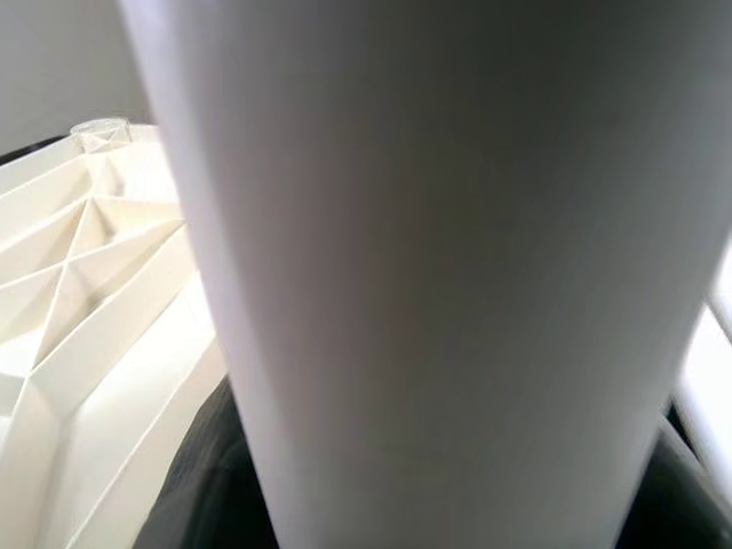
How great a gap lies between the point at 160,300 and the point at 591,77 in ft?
0.829

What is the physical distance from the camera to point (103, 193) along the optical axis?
0.373m

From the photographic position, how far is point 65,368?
8.16 inches

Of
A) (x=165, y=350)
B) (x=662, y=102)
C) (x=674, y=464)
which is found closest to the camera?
(x=662, y=102)

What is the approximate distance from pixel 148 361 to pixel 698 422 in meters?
0.224

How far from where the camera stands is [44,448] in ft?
0.582

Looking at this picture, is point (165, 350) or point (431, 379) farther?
point (165, 350)

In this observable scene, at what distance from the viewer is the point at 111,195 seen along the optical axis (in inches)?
14.60

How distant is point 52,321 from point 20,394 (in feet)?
0.156

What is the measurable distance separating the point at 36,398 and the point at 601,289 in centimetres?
22.3

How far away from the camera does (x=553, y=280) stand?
0.047 m

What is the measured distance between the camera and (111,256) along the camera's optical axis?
287mm

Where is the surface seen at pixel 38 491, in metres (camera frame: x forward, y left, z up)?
(0.163, 0.115, -0.078)

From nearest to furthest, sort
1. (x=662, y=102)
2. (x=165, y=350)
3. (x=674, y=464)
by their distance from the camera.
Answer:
(x=662, y=102) < (x=674, y=464) < (x=165, y=350)

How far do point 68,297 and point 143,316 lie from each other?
4.7 centimetres

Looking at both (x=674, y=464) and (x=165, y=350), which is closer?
(x=674, y=464)

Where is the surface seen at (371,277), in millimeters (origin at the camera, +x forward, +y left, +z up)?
(48, 0, -1)

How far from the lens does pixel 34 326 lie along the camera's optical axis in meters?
0.232

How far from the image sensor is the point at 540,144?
43 millimetres

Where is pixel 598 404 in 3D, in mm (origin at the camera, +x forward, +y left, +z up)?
(54, -27, -16)

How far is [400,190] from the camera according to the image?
0.044 metres

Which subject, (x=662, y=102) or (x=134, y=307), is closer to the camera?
(x=662, y=102)

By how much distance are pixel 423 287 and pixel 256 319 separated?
2.0cm
